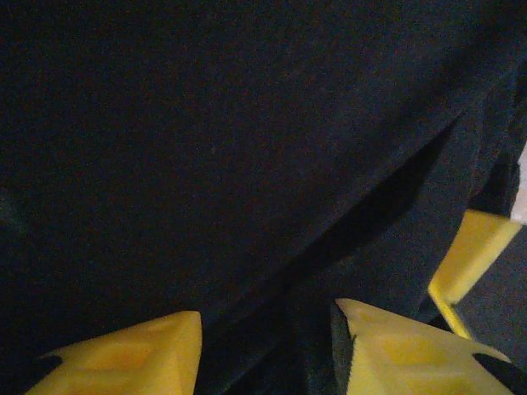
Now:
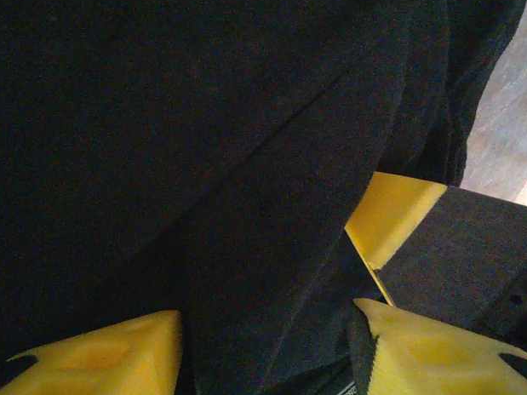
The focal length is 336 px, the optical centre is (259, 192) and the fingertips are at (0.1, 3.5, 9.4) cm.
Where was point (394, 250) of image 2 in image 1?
[471, 285]
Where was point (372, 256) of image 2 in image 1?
[449, 289]
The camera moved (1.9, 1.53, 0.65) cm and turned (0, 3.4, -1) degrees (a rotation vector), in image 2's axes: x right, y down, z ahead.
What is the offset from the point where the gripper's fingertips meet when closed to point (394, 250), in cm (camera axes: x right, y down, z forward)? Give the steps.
Same point in image 1: (471, 285)
Lens distortion: small
Corrected for the turn = (471, 285) rotated by (0, -3.4, 1) degrees = (443, 285)
Parallax in x = 443 - 394 = 49 px
Pixels from centre = 443 - 259 = 184 px
Depth = (focal length * move right - pixels from centre * move ahead) / parallax = (336 * 1.9 - 184 * 0.65) / 49 = (638.4 - 119.6) / 49 = 518.8 / 49 = 10.6 cm
Right of the camera = (x - centre x) * depth / focal length = (394 - 259) * 10.6 / 336 = 4.3 cm
Down from the camera = (y - centre y) * depth / focal length = (250 - 192) * 10.6 / 336 = 1.8 cm
Offset = (right, down, depth) - fingertips = (4.3, 1.8, 10.6) - (0.1, 3.5, 9.4) = (4.2, -1.7, 1.2) cm
Is that point where the fingertips would close? no
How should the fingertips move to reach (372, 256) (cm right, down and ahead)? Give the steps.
Same point in image 1: (449, 289)
Lens distortion: small
Corrected for the turn = (449, 289) rotated by (0, -3.4, 1) degrees = (422, 289)
Parallax in x = 422 - 372 = 50 px
Pixels from centre = 422 - 259 = 163 px
Depth = (focal length * move right - pixels from centre * move ahead) / parallax = (336 * 1.9 - 163 * 0.65) / 50 = (638.4 - 105.95) / 50 = 532.45 / 50 = 10.6 cm
Right of the camera = (x - centre x) * depth / focal length = (372 - 259) * 10.6 / 336 = 3.6 cm
Down from the camera = (y - centre y) * depth / focal length = (256 - 192) * 10.6 / 336 = 2.0 cm
Offset = (right, down, depth) - fingertips = (3.6, 2.0, 10.6) - (0.1, 3.5, 9.4) = (3.5, -1.5, 1.2) cm
Is that point where the fingertips would close? no
